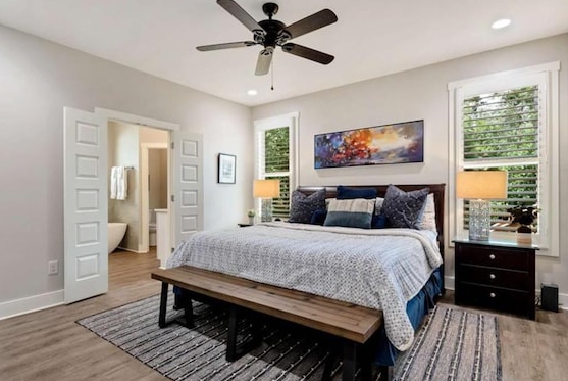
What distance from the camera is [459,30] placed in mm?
3052

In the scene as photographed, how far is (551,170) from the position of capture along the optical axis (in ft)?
10.6

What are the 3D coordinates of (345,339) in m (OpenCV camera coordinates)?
(0.32, 0.79, 1.64)

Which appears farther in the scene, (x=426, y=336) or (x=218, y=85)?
(x=218, y=85)

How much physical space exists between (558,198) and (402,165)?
155 centimetres

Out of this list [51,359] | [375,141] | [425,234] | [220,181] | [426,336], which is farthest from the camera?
[220,181]

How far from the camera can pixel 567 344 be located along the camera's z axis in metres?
2.39

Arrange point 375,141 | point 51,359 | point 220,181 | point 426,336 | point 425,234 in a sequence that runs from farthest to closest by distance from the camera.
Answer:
point 220,181
point 375,141
point 425,234
point 426,336
point 51,359

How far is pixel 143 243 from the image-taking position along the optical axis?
231 inches

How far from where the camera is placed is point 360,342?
1550mm

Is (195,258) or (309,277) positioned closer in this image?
(309,277)

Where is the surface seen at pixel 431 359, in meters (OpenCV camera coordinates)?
(1.02, 1.17, 2.18)

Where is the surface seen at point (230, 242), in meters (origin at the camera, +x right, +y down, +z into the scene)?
(-0.47, 0.45, 2.66)

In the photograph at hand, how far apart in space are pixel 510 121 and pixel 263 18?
9.34 ft

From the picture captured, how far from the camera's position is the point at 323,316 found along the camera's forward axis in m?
1.77

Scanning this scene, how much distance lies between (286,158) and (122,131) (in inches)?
140

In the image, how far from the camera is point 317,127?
4865 millimetres

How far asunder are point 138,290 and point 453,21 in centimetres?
437

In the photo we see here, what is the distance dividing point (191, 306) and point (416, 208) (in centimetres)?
250

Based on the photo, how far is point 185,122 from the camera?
14.8 ft

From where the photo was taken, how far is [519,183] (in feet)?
11.1

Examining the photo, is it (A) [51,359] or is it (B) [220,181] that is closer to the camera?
(A) [51,359]

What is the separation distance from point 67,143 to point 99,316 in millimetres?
1804
